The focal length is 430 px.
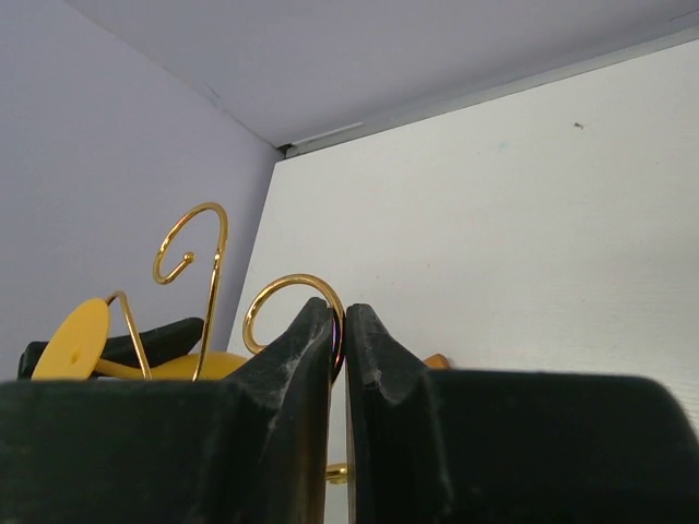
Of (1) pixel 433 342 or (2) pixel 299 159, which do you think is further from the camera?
(2) pixel 299 159

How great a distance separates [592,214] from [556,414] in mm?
462

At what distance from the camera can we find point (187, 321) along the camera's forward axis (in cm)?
32.1

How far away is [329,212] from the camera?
0.682 m

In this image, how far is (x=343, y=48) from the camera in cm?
57.7

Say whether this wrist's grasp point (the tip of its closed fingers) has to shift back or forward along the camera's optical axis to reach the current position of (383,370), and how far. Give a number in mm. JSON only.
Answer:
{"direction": "back", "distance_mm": 64}

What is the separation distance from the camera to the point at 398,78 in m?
0.616

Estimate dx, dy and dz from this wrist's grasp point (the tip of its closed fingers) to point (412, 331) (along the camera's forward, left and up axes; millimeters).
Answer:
(359, -80, -67)

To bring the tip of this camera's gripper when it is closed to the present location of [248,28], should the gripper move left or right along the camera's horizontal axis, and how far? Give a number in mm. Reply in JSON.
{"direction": "left", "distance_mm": 129}

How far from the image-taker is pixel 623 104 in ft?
1.476

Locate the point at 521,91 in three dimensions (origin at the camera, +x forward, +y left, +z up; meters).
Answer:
(0.549, -0.225, 0.216)

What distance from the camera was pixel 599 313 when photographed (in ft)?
1.288

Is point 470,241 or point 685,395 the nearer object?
point 685,395

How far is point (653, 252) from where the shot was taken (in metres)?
0.383

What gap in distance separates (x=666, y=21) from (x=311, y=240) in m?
0.512

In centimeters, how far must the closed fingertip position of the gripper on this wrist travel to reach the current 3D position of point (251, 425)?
10.9

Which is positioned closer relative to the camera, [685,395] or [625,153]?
[685,395]

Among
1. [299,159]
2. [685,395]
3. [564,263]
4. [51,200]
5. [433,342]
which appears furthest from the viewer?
[299,159]

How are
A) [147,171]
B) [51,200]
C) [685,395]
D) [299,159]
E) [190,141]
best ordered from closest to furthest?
[685,395] < [51,200] < [147,171] < [190,141] < [299,159]

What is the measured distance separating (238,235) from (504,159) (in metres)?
0.481

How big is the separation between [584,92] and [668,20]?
0.338 feet

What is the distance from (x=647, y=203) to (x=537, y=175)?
0.114m

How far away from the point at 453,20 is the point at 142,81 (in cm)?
46.4

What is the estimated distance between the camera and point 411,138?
62.9 cm

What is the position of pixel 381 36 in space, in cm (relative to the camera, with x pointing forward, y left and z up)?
(54.5, -4.5, 28.4)

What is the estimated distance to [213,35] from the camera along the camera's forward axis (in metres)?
0.591

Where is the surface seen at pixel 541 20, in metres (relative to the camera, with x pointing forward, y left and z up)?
(0.484, -0.222, 0.272)
